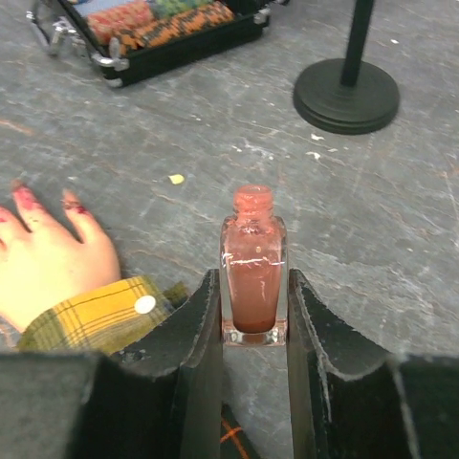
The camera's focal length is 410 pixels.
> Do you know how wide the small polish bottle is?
19 millimeters
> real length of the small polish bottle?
48 millimeters
